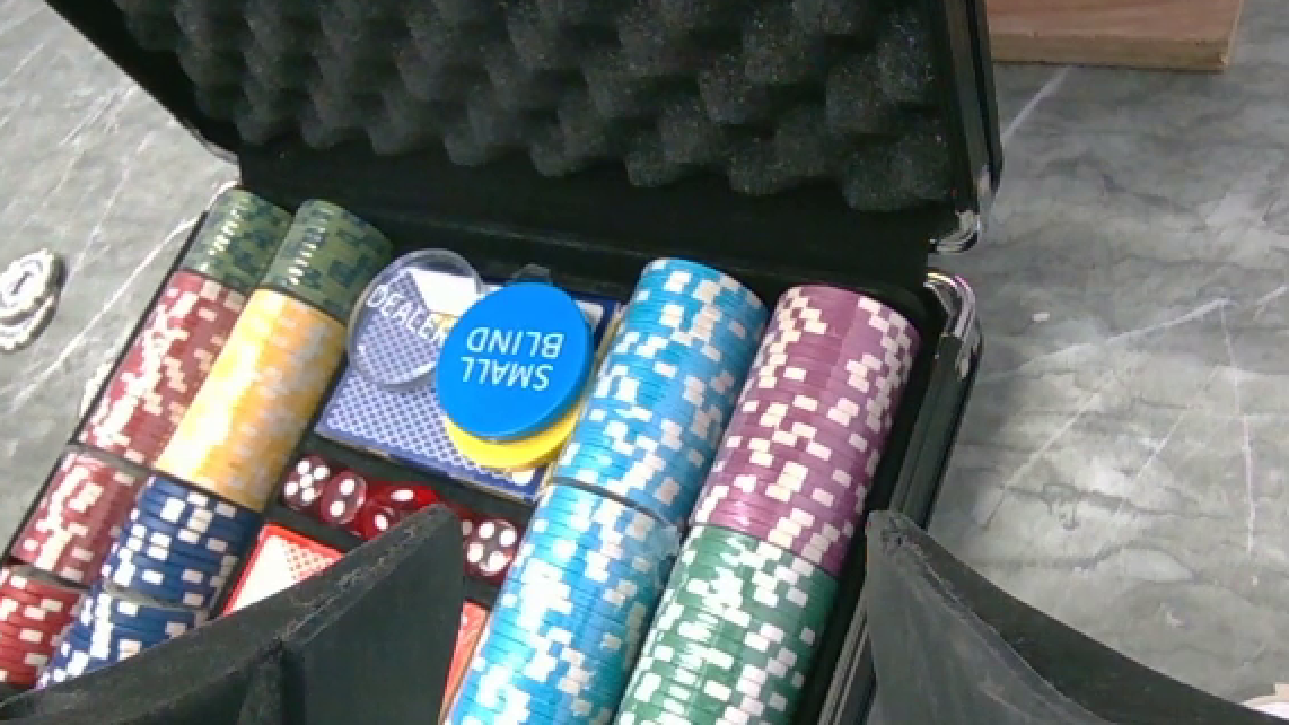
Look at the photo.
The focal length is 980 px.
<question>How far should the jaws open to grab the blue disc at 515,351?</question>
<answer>1.9 inches</answer>
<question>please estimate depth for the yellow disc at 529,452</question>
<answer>10.9 inches</answer>
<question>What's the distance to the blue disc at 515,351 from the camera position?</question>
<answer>11.3 inches</answer>
